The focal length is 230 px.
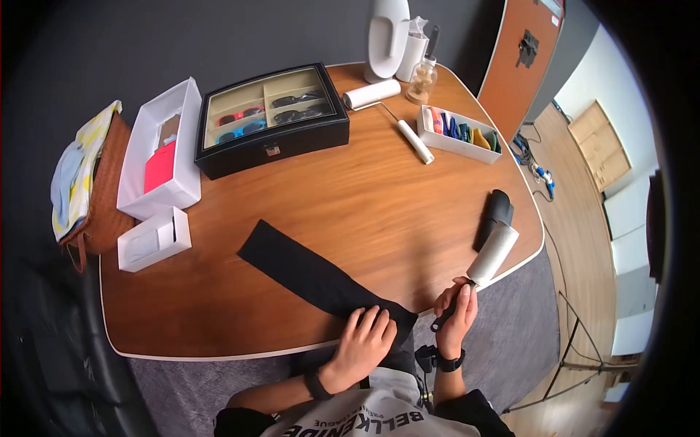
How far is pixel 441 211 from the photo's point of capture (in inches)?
17.25

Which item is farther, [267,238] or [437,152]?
[437,152]

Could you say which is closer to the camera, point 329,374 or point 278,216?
point 329,374

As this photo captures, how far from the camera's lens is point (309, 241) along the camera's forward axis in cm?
42.6

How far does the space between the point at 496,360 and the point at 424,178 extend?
1.223 metres

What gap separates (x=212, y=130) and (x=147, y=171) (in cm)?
22.7

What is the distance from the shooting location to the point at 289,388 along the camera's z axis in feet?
1.000

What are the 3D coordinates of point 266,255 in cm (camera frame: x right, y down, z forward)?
(-10.9, 5.5, 42.0)

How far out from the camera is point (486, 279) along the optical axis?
0.265 m

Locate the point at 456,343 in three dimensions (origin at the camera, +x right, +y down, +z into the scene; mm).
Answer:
(222, 197, 290)

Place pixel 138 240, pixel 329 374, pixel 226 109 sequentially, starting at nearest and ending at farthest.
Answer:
1. pixel 329 374
2. pixel 138 240
3. pixel 226 109

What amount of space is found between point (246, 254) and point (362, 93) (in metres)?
0.481

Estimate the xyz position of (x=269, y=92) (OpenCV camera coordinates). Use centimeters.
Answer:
(-14.3, -35.6, 50.4)

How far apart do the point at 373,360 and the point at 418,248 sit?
232mm

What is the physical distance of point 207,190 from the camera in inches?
18.72

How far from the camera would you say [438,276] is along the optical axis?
0.398m

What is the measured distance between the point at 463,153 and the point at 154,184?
78.3 centimetres

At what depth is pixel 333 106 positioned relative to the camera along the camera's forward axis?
0.423 m

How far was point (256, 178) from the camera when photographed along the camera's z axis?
46.7 centimetres

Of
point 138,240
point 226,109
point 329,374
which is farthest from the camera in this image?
point 226,109

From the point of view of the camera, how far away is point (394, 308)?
382mm

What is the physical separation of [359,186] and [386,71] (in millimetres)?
342
